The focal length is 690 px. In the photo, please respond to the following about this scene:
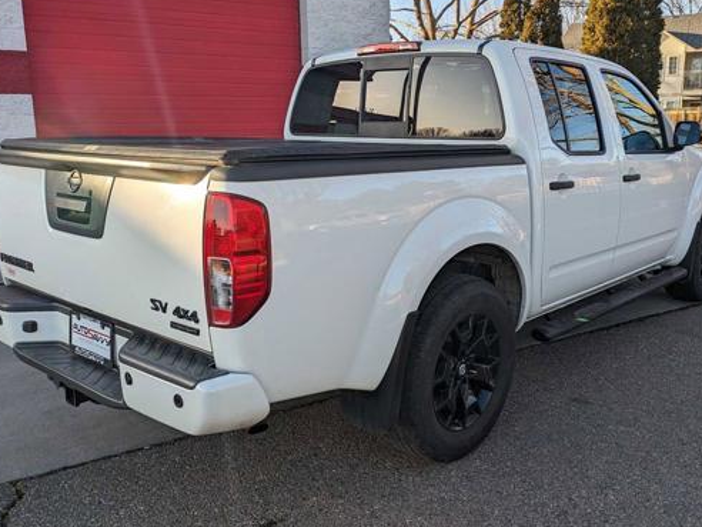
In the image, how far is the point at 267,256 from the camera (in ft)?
7.51

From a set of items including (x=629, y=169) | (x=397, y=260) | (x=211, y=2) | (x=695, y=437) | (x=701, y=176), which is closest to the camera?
(x=397, y=260)

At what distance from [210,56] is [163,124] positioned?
96cm

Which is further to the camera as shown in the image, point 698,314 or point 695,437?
point 698,314

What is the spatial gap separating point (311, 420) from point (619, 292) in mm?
2314

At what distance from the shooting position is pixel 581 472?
120 inches

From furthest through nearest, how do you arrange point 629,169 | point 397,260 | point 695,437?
point 629,169, point 695,437, point 397,260

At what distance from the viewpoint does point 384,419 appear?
2.81 meters

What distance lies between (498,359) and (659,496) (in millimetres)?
894

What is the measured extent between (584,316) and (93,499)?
8.98ft

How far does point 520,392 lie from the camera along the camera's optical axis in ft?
12.9

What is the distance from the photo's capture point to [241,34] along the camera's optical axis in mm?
8192

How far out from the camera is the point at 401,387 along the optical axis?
2847 millimetres

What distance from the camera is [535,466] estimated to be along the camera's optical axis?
3.10 m

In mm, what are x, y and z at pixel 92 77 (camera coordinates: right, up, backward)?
(-2719, 1954, -7419)

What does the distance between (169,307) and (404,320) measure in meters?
0.90

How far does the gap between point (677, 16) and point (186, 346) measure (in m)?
63.3

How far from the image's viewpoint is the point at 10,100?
22.7 ft

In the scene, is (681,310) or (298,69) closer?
(681,310)

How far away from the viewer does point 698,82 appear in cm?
4745

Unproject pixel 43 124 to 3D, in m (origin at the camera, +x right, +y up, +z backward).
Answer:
(-3.15, 1.42, -7.27)

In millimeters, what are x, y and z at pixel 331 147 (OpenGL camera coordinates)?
(-72, 437, -2615)
